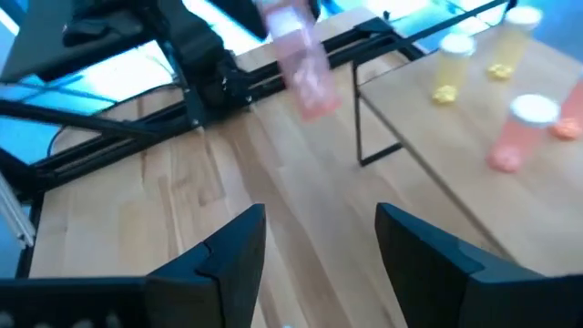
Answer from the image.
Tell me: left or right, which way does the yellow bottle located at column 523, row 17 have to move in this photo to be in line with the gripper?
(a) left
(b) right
(a)
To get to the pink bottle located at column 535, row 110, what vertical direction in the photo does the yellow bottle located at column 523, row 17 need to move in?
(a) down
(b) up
(a)
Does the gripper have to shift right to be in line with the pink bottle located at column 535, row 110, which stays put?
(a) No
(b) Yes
(b)
